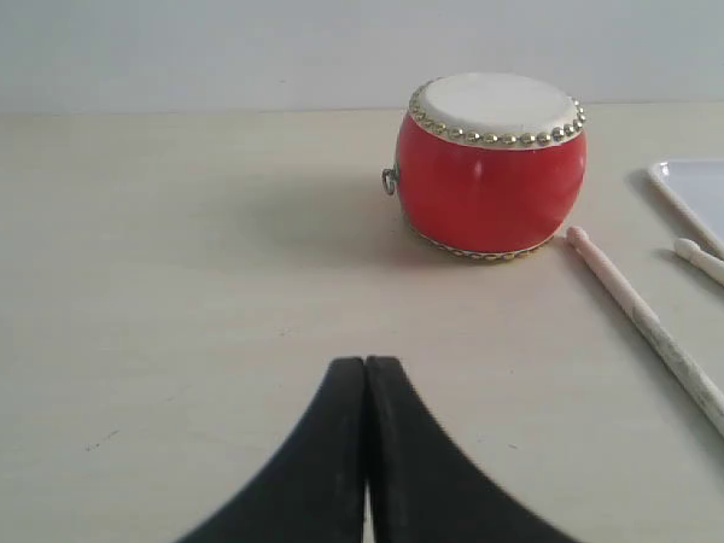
<question>What is the depth value of the spot at pixel (361,205)? Use a full sentence.</question>
<answer>The spot at pixel (361,205) has a depth from the camera of 49.8cm.</answer>
<question>Depth estimate for the spot at pixel (305,185), please. Use a full sentence.</question>
<answer>The spot at pixel (305,185) lies at roughly 52.4cm from the camera.</answer>
<question>Along the viewing direction, how far away is the spot at pixel (24,215)? Use a full sentence.</question>
<answer>The distance between the camera and the spot at pixel (24,215) comes out to 47.8cm.</answer>
